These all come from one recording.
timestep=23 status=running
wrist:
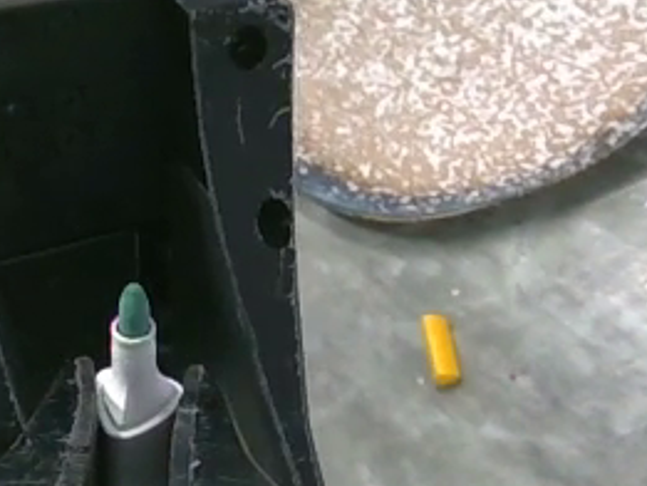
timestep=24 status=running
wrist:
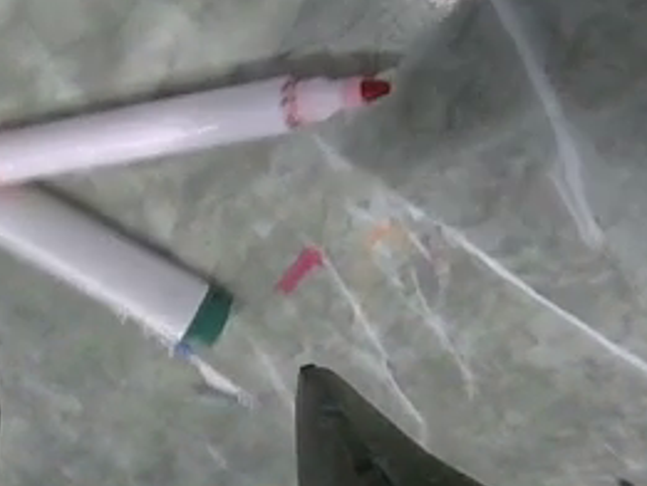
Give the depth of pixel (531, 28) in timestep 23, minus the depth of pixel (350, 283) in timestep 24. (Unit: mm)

310 mm

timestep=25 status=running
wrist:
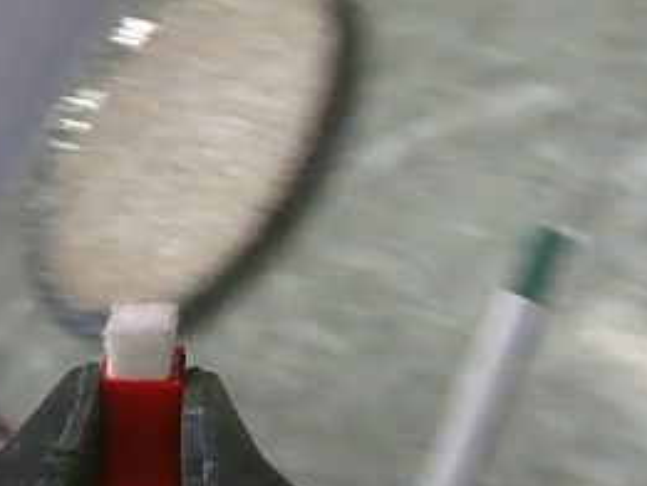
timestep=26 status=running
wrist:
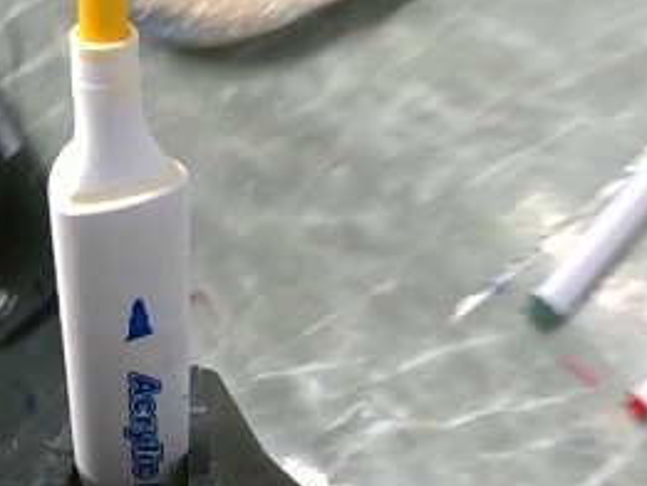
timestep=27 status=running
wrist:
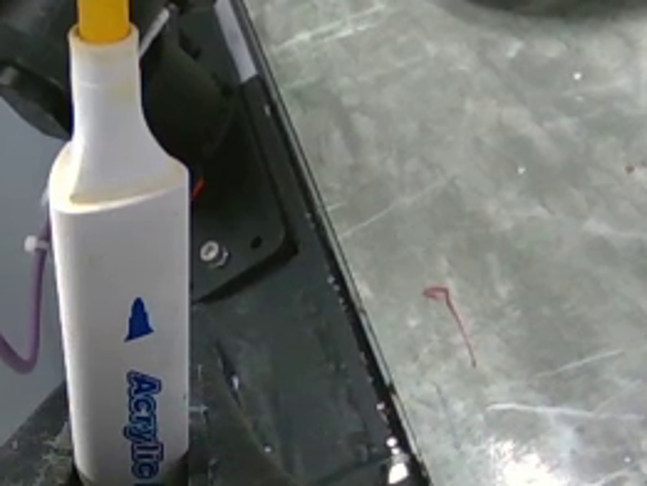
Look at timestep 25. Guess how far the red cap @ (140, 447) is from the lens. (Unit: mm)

131 mm

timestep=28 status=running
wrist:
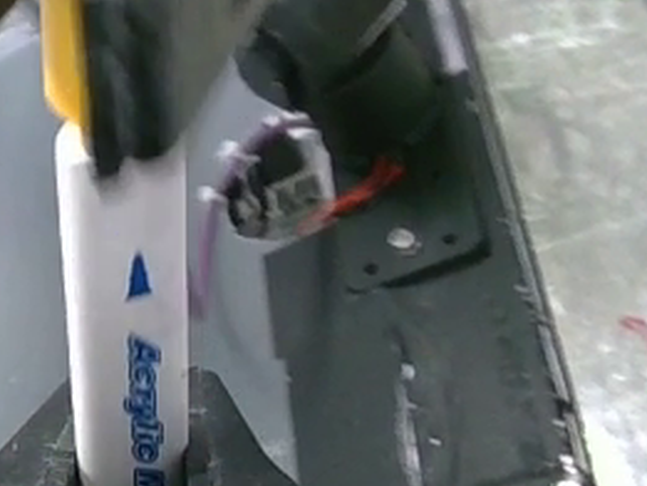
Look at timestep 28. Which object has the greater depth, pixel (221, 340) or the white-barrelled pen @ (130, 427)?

Pixel (221, 340)

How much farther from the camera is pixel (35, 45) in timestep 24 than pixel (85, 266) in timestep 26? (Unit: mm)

77 mm

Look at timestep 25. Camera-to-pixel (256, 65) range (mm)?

593 mm

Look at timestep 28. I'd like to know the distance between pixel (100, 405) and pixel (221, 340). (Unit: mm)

403 mm

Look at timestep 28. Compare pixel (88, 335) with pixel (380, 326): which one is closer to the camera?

Pixel (88, 335)

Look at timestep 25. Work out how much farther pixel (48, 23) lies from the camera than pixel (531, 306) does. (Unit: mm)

397 mm

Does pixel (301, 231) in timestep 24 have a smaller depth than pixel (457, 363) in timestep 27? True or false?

True

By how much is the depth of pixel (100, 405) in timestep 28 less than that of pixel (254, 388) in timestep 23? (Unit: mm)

70 mm

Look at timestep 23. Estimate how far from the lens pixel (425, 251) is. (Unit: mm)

479 mm

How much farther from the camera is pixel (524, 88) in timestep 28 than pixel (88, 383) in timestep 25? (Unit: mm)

372 mm

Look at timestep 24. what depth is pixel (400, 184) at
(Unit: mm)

169 mm

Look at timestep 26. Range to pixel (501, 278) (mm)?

384 mm

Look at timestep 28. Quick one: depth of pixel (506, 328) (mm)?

436 mm

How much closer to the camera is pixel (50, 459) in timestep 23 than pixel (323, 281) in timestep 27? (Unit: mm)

326 mm

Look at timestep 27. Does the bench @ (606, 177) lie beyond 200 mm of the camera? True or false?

True

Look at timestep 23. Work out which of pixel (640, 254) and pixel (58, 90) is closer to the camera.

Pixel (58, 90)

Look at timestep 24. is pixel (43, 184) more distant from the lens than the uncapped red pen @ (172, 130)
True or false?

True

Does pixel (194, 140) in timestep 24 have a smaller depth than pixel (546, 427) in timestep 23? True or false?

True

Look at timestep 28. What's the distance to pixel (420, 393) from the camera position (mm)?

436 mm

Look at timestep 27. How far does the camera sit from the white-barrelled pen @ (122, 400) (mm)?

99 mm

